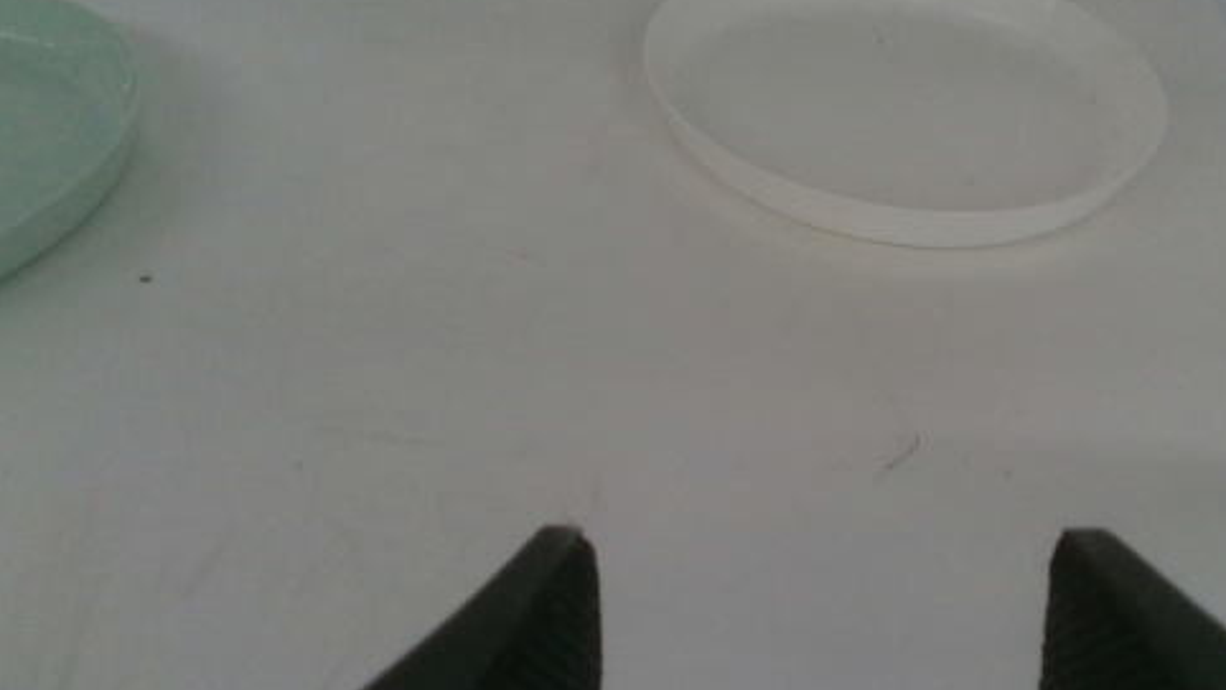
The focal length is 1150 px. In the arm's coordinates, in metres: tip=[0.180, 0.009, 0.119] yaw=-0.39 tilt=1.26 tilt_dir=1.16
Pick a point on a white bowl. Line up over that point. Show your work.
White bowl: at (904, 90)
Where the gripper would land: below the image
Gap right in the image ≈ 0.050 m
Gap up in the image ≈ 0.322 m
Image right, in the arm's axes = (cos(yaw), sin(yaw)) = (cos(-0.39), sin(-0.39)) = (0.925, -0.380)
Image up, in the arm's axes = (-sin(yaw), cos(yaw)) = (0.380, 0.925)
Move = gap right * image right + gap up * image up = 0.050 * (0.925, -0.380) + 0.322 * (0.380, 0.925) = (0.169, 0.279) m
Goal = tip + move = (0.180, 0.009) + (0.169, 0.279) = (0.349, 0.288) m
Length of the move = sqrt(0.169^2 + 0.279^2) = 0.326 m
Lined up already (within 0.02 m)? 0.326 >= 0.02, so no
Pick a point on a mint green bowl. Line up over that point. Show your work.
Mint green bowl: at (31, 108)
Where the gripper would land: below the image
Gap right in the image ≈ -0.242 m
Gap up in the image ≈ 0.258 m
Image right, in the arm's axes = (cos(yaw), sin(yaw)) = (cos(-0.39), sin(-0.39)) = (0.925, -0.380)
Image up, in the arm's axes = (-sin(yaw), cos(yaw)) = (0.380, 0.925)
Move = gap right * image right + gap up * image up = -0.242 * (0.925, -0.380) + 0.258 * (0.380, 0.925) = (-0.126, 0.331) m
Goal = tip + move = (0.180, 0.009) + (-0.126, 0.331) = (0.054, 0.340) m
Length of the move = sqrt((-0.126)^2 + 0.331^2) = 0.354 m
Lined up already (within 0.02 m)? 0.354 >= 0.02, so no
